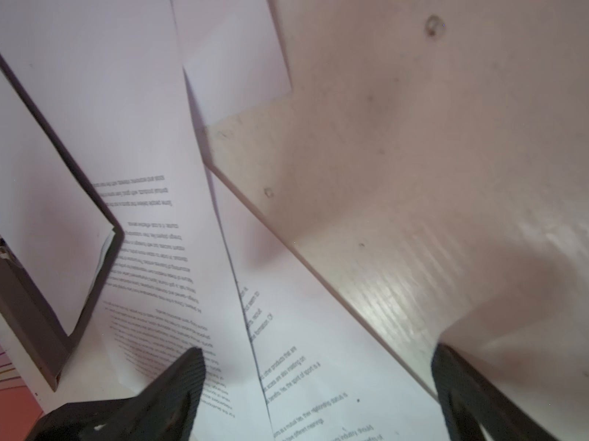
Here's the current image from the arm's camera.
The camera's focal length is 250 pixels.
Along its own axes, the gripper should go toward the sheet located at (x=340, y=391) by 1.3 cm right and 3.8 cm down.
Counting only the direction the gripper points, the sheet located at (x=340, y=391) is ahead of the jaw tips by 1.2 cm.
